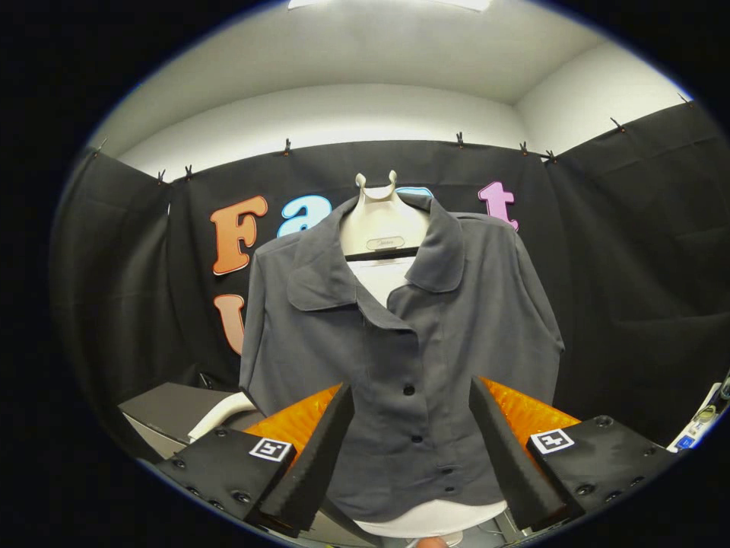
How far off is the point at column 370, row 437 from whoever took this picture?
Answer: Around 27 cm.
Estimate the distance that separates the point at column 363, row 355 and the point at column 259, row 270.
Answer: roughly 19 cm
camera to the point at column 363, row 355 distance pls
Answer: The depth is 29 cm.
Depth check: is the point at column 349, row 111 in front of the point at column 342, row 181 from the camera's point of view? Reply YES or NO.
Answer: NO
How far off is the point at column 259, row 270 from whoever took this picture?
Answer: About 33 cm.
